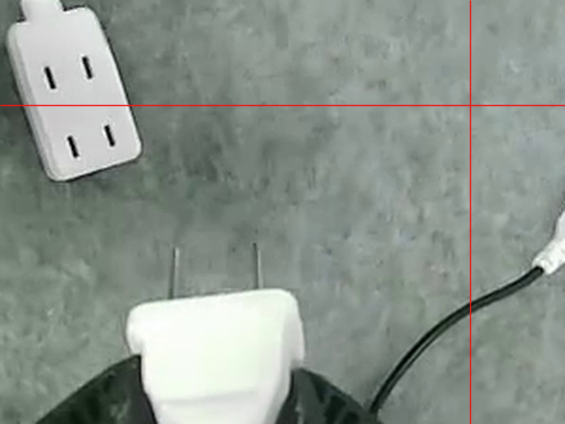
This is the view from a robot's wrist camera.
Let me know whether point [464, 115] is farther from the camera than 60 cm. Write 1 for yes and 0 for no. 0
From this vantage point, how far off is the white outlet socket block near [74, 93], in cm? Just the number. 27
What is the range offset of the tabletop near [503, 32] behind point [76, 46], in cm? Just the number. 7
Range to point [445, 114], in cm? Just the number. 33
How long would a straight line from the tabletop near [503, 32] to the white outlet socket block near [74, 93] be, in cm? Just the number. 17
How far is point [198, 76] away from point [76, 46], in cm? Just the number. 5
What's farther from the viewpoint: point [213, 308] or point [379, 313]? point [379, 313]
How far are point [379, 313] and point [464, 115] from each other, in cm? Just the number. 8
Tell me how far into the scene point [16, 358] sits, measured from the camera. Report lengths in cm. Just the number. 28
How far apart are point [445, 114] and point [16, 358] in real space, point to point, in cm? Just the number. 18
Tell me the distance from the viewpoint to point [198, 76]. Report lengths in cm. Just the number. 30
